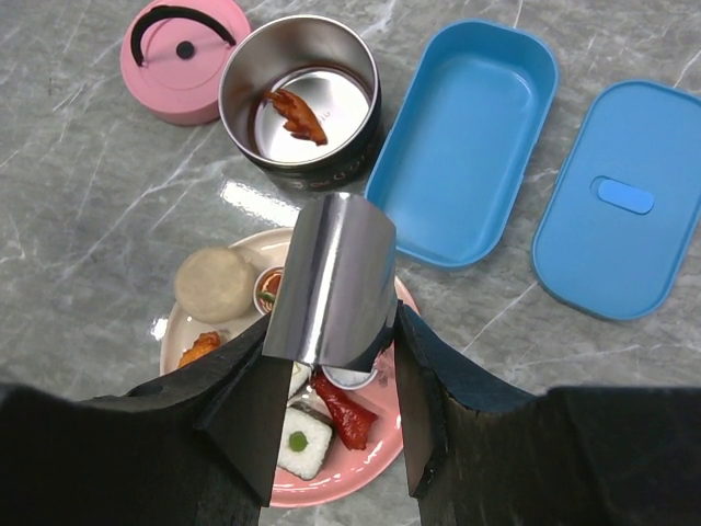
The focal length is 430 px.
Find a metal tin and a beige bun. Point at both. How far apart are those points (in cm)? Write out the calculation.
Metal tin: at (310, 55), depth ≈ 35.2 cm
Beige bun: at (215, 279), depth ≈ 31.5 cm
Gap in the image plane ≈ 19.4 cm
Depth gap = 35.2 − 31.5 = 3.7 cm
Distance = √(gap in the image plane² + depth gap²) = √(19.4² + 3.7²) = 19.7 cm
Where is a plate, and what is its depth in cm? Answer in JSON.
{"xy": [346, 471], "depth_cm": 31.7}
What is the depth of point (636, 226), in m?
0.323
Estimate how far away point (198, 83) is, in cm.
37.2
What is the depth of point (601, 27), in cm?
35.8
